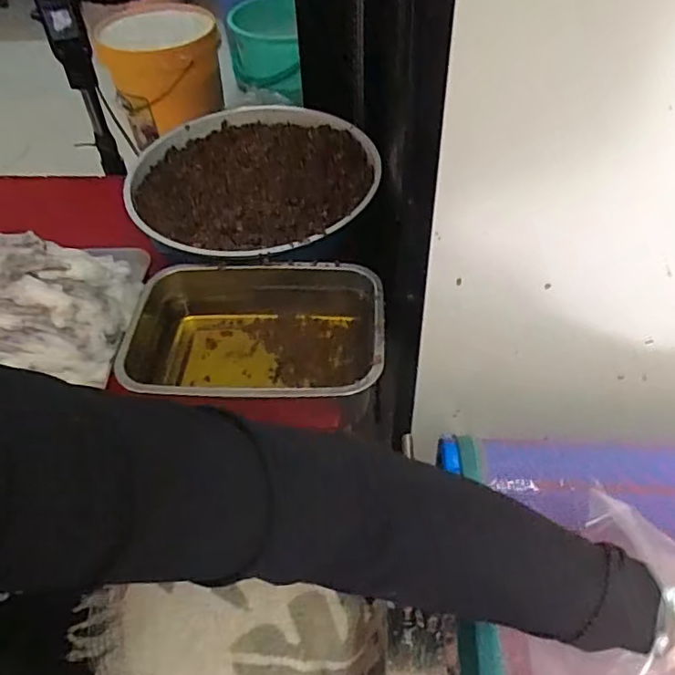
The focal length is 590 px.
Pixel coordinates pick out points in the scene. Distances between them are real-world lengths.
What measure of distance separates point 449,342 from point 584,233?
14.4 cm

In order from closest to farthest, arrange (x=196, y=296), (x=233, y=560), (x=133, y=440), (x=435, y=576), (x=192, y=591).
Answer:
(x=133, y=440), (x=233, y=560), (x=435, y=576), (x=192, y=591), (x=196, y=296)

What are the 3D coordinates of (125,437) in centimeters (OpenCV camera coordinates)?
(-9.3, 4.4, 25.7)

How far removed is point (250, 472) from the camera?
277mm

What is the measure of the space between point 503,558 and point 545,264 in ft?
0.75

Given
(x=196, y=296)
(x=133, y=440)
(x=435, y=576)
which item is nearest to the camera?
(x=133, y=440)

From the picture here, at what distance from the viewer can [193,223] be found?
62.5 centimetres

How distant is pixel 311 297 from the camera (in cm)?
55.0

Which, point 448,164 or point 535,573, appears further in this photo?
point 448,164

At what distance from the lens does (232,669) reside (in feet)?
1.33

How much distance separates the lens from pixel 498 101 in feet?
1.15

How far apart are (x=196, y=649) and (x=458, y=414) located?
0.32m

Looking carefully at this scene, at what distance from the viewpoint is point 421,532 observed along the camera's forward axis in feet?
1.02

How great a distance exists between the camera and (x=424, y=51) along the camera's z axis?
2.603 ft

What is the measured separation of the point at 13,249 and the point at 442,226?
1.200 feet

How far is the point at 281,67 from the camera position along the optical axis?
138.1 centimetres

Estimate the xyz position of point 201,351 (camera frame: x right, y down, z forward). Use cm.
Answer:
(-12.4, 1.3, 53.2)

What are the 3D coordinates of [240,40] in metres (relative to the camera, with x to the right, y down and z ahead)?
(-0.223, -0.680, 1.341)

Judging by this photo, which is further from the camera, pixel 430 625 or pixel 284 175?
pixel 284 175

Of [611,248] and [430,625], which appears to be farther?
[611,248]

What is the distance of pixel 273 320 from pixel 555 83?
306mm

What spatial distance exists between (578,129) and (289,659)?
0.41 meters

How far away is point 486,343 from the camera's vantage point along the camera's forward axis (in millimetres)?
514
